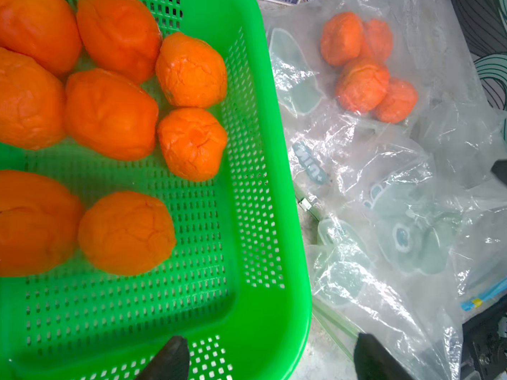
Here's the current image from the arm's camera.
Please find the distance between the green basket at (44, 344) and the gripper's fingertips. [cm] No need to be exact. Reply in plain English. Answer: 22 cm.
